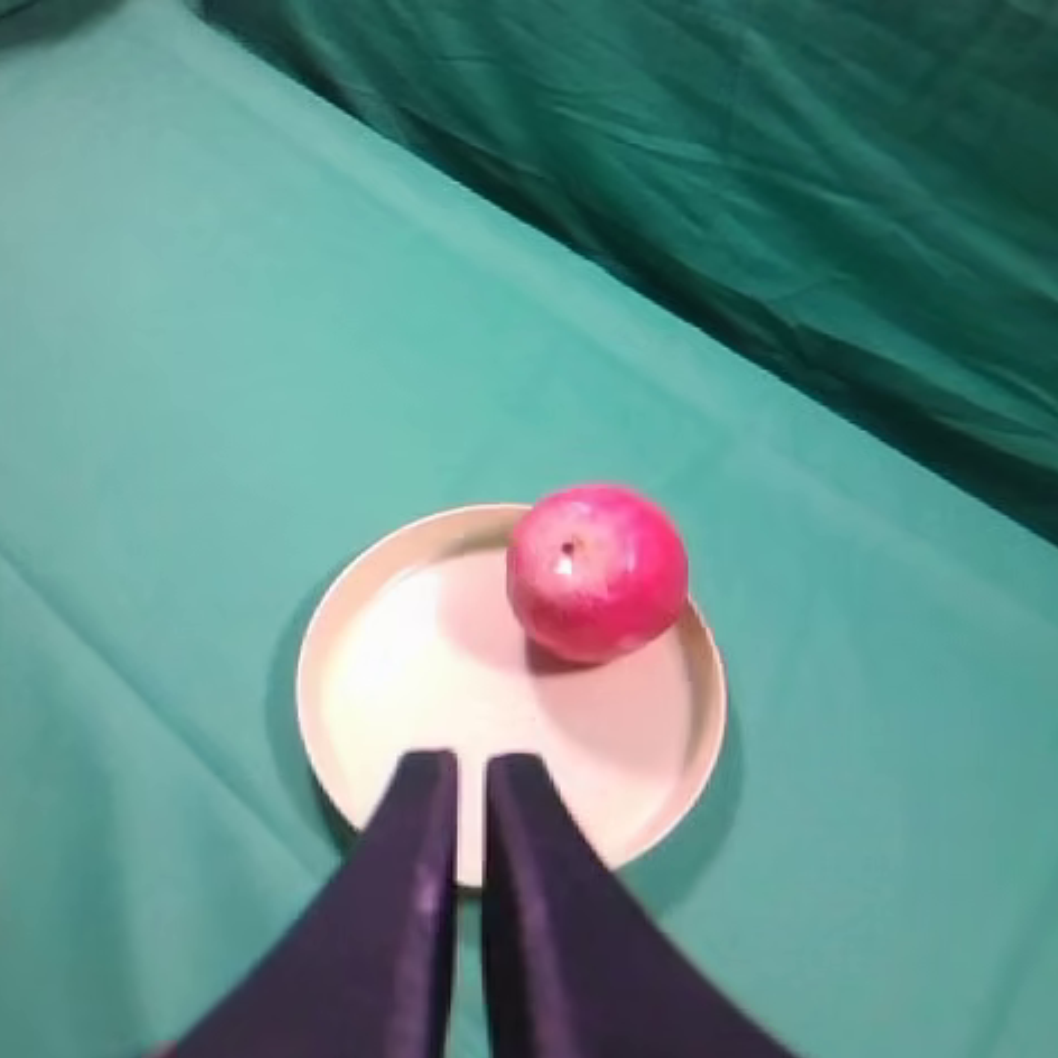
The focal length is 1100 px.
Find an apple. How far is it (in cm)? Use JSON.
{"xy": [599, 574], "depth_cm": 42.2}
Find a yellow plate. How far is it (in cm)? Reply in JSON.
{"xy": [395, 673], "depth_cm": 47.2}
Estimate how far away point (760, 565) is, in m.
0.511
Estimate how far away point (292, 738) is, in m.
0.456
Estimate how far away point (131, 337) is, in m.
0.586
